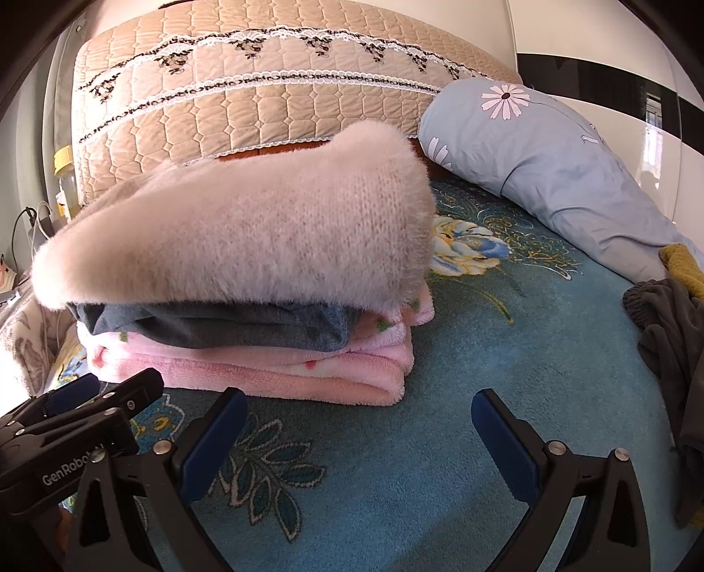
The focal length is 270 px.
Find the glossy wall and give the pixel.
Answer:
[660,145]

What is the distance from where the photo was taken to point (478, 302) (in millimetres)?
242

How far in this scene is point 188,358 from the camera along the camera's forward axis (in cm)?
14.8

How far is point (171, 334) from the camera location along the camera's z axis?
13.8 centimetres

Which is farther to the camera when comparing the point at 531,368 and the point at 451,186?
the point at 451,186

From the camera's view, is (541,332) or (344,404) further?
(541,332)

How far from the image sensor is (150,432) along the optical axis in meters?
0.128

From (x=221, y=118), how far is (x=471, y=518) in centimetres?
64.9

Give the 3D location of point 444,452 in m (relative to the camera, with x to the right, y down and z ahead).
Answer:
(0.049, 0.079, 0.128)

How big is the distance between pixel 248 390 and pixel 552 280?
0.346 meters

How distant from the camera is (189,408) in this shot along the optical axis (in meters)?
0.148

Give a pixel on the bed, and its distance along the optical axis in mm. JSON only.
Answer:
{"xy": [506, 374], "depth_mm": 169}

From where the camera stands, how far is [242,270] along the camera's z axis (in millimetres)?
85

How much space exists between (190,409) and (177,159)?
49.2 centimetres

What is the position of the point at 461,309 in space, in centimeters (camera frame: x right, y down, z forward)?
(9.7, 0.0, 23.4)

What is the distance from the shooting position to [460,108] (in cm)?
51.5

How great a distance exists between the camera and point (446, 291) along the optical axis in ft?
0.848

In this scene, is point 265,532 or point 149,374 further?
point 149,374

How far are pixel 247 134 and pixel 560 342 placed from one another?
2.014 ft
